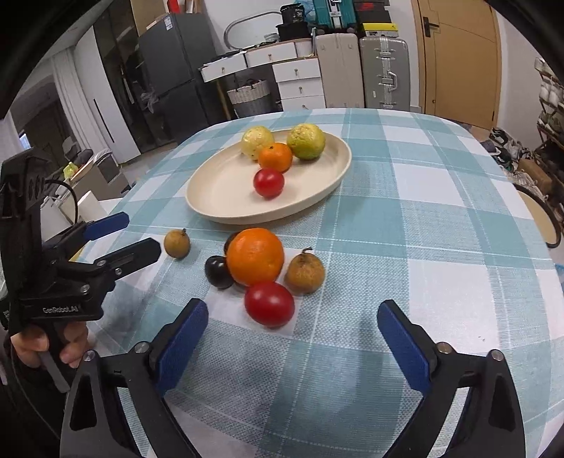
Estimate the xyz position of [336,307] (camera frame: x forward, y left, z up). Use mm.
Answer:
(149, -32, -46)

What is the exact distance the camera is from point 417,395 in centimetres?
9.4

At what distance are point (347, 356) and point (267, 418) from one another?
67 mm

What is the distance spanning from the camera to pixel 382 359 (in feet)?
0.383

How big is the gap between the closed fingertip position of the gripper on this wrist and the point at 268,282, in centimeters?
2.4

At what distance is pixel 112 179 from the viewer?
130.0cm

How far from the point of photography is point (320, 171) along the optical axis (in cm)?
26.1

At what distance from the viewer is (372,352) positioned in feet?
0.400

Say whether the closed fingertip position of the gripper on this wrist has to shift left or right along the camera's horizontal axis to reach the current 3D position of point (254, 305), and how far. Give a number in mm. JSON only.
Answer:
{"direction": "left", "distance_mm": 25}

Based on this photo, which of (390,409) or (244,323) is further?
(244,323)

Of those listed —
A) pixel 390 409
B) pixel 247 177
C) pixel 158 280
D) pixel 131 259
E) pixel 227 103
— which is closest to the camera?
pixel 390 409

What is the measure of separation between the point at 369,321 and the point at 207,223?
0.666 feet

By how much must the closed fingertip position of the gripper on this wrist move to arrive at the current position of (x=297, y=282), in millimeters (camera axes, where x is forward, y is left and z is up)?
(18, -3, 10)

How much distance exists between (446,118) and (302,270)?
2.587m

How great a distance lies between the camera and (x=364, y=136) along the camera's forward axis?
0.327 meters

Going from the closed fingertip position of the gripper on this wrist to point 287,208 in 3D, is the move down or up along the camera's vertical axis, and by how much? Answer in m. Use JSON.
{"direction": "up", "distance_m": 0.067}

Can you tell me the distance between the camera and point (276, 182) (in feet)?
0.741

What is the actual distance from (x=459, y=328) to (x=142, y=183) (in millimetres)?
590

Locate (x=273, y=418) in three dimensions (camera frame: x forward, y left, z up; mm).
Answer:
(104, 12, -112)

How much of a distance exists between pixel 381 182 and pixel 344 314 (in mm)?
166

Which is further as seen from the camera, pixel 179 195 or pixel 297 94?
pixel 297 94

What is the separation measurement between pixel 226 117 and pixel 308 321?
232.6 cm

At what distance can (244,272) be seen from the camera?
0.486 ft

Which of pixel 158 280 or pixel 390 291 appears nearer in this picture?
pixel 390 291

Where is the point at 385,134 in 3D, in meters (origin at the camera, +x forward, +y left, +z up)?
(0.323, -0.166, 0.193)

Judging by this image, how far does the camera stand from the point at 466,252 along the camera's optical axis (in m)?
0.150

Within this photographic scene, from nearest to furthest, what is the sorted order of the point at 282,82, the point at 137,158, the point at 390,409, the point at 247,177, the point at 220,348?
the point at 390,409, the point at 220,348, the point at 247,177, the point at 282,82, the point at 137,158
